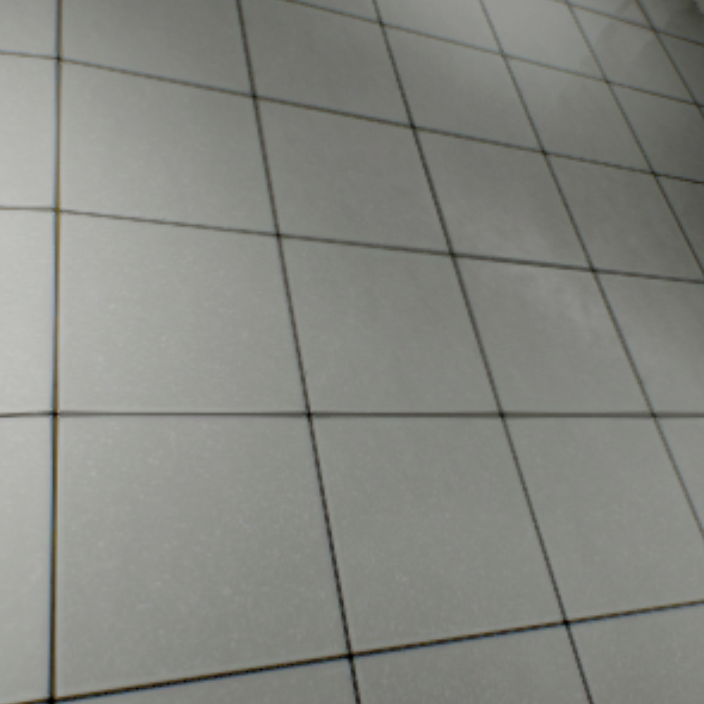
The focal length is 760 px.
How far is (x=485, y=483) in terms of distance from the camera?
5.67 feet

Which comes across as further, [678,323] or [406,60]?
[406,60]

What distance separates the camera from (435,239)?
2.11m

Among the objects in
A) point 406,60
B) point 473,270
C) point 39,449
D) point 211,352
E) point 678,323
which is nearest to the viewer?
point 39,449

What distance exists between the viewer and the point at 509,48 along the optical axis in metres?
2.84

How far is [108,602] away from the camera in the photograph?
4.33 feet

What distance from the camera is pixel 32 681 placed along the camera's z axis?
122 centimetres

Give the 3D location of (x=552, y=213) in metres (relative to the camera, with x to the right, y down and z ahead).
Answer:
(0.64, -0.44, 2.38)

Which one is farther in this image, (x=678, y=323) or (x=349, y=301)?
(x=678, y=323)

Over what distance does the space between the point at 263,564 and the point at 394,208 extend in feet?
3.55

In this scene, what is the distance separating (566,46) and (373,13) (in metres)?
0.89

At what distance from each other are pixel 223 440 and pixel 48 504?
34cm

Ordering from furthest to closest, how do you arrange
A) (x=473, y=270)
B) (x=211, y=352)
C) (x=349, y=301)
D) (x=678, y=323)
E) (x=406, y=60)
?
(x=406, y=60)
(x=678, y=323)
(x=473, y=270)
(x=349, y=301)
(x=211, y=352)

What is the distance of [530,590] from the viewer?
5.30 feet

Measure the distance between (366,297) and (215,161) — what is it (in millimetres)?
521

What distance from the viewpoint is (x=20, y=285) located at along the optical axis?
5.23 feet

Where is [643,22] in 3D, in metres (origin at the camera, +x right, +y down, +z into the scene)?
(1.35, -1.52, 3.44)

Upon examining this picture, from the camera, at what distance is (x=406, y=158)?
7.41 feet

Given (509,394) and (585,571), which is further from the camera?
(509,394)

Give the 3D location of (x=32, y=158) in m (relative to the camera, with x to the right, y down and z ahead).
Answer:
(-0.71, -0.44, 1.78)

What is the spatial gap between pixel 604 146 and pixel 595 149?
61mm

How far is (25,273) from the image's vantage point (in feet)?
5.29

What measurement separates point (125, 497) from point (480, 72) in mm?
1973
